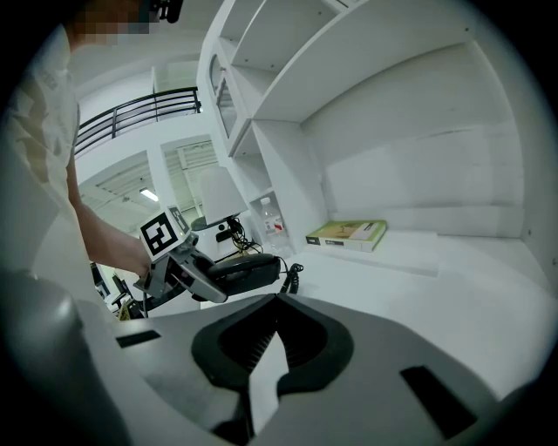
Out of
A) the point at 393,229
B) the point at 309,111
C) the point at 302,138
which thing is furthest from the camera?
the point at 302,138

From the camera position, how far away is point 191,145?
1.945 meters

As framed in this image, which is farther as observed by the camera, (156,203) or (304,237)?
(156,203)

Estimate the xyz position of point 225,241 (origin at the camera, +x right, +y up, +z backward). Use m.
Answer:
(-0.453, -0.147, -1.067)

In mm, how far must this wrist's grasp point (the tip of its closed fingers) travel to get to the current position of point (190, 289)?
162

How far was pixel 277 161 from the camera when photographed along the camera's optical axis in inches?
16.83

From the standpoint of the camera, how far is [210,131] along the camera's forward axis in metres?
1.668

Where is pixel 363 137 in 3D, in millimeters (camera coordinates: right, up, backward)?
(273, 283, -337)

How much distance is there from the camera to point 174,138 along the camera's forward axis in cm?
149.2

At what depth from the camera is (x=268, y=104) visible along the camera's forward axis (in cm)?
31.3

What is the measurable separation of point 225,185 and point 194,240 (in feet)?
0.800

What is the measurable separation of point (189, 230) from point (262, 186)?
1.690ft

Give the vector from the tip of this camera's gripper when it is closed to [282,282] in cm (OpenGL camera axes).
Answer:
(1.8, -10.2, -22.6)

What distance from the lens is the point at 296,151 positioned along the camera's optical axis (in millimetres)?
467

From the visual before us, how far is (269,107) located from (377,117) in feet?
1.084

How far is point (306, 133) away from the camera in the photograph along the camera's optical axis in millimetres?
497

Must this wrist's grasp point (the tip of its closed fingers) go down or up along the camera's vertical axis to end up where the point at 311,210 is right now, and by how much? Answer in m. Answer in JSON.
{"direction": "up", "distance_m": 0.108}

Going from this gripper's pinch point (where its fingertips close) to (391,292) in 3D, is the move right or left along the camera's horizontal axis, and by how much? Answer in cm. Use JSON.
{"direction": "right", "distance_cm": 20.9}

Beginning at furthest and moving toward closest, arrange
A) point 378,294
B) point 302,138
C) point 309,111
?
point 302,138, point 309,111, point 378,294

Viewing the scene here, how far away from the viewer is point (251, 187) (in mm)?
653

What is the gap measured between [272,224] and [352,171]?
0.344m

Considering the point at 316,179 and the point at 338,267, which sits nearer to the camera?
the point at 338,267

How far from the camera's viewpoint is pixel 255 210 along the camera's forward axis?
0.656 meters

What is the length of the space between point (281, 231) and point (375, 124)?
462 mm

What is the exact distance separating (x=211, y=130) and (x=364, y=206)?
2.249m

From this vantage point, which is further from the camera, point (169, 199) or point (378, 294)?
point (169, 199)

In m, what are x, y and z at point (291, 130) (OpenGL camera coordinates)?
(0.051, 0.375, -0.457)
